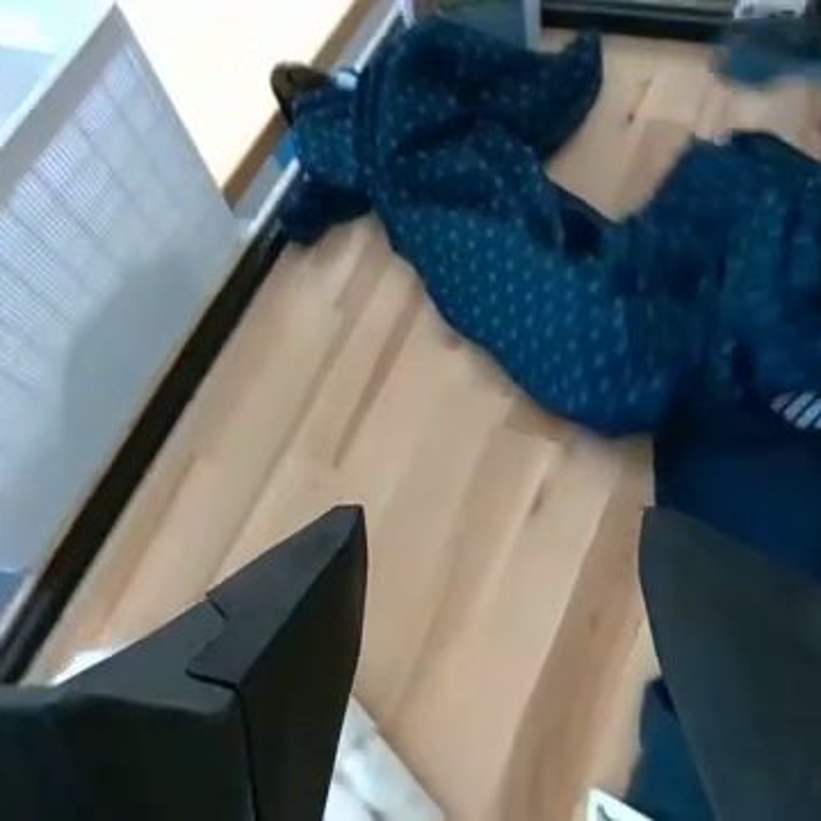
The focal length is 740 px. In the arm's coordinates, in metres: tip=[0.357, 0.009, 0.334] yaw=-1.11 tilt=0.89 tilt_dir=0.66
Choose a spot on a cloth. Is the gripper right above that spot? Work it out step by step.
Cloth: at (710, 299)
Spot straight below the gripper: (617, 754)
Gap right in the image ≈ 0.087 m
Gap up in the image ≈ 0.252 m
Image right, in the arm's axes = (cos(yaw), sin(yaw)) = (cos(-1.11), sin(-1.11)) = (0.445, -0.896)
Image up, in the arm's axes = (-sin(yaw), cos(yaw)) = (0.896, 0.445)
Move = gap right · image right + gap up · image up = 0.087 · (0.445, -0.896) + 0.252 · (0.896, 0.445) = (0.265, 0.034) m
Target = tip + move = (0.357, 0.009) + (0.265, 0.034) = (0.622, 0.043) m
Distance to move = √(0.265² + 0.034²) = 0.267 m
Lined up (within 0.02 m)? 0.267 ≥ 0.02, so no
